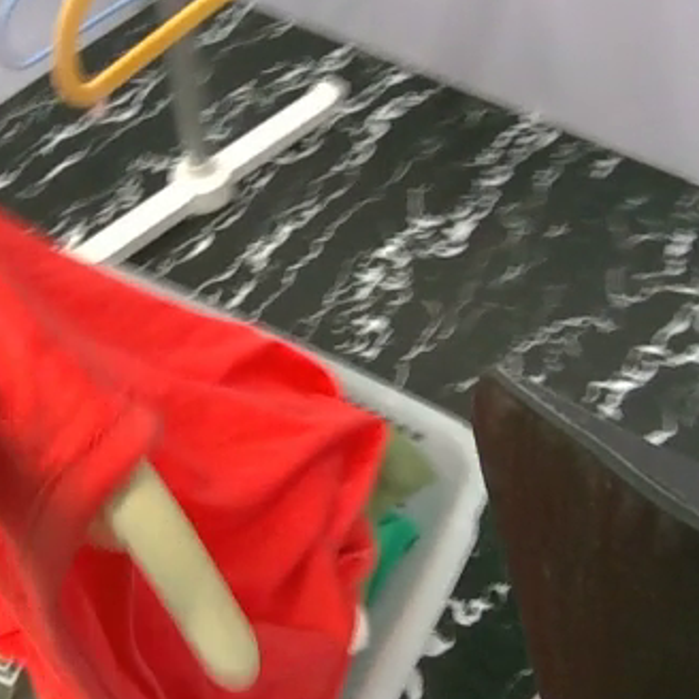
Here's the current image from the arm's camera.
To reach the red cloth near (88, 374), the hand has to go left.
